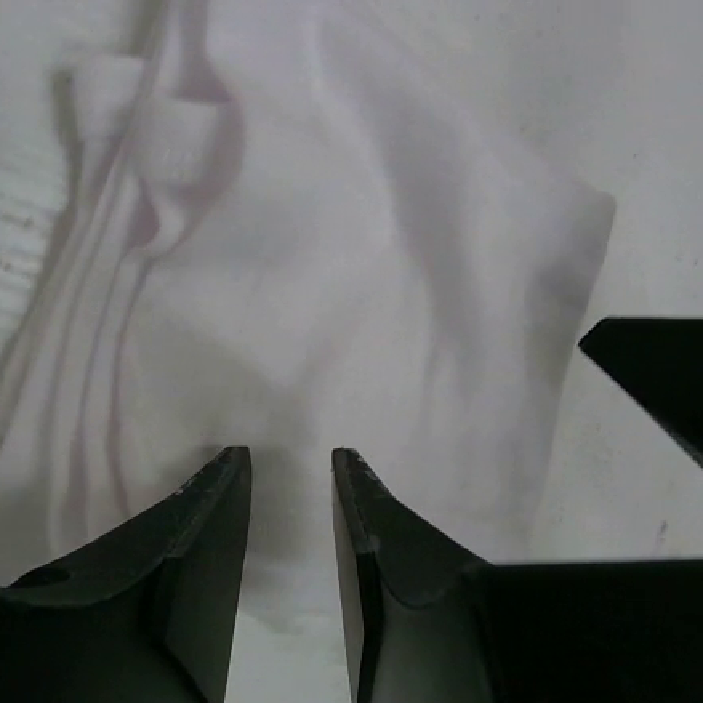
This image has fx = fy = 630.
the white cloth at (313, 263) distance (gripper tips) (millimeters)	59
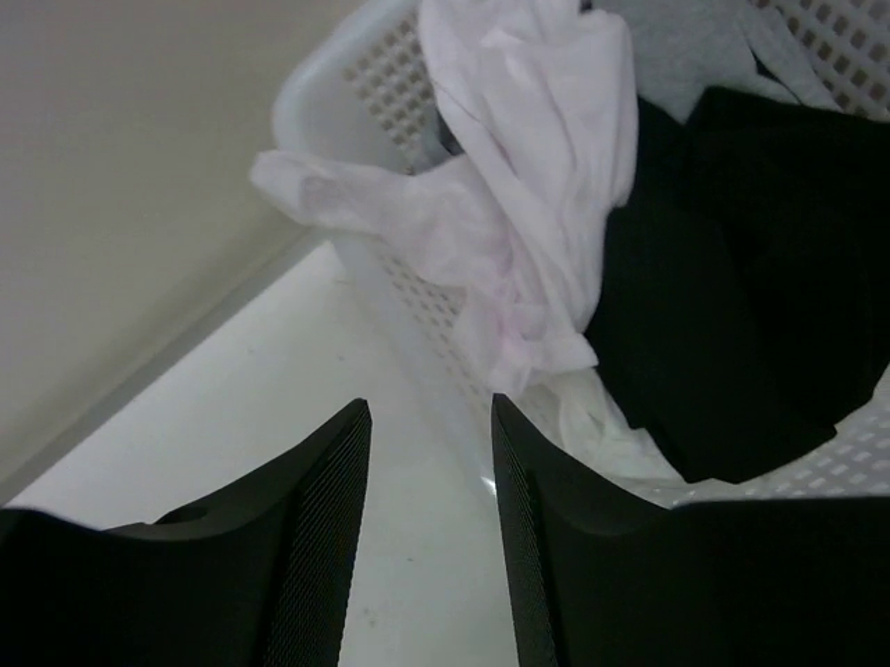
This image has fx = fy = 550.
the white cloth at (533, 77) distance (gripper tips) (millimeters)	179
